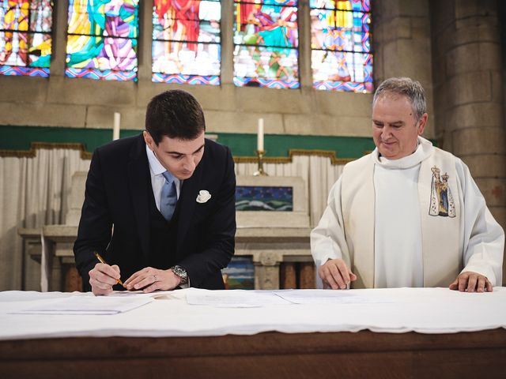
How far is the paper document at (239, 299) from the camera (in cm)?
168.3
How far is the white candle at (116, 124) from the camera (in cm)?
571.5
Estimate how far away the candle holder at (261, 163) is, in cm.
608.2
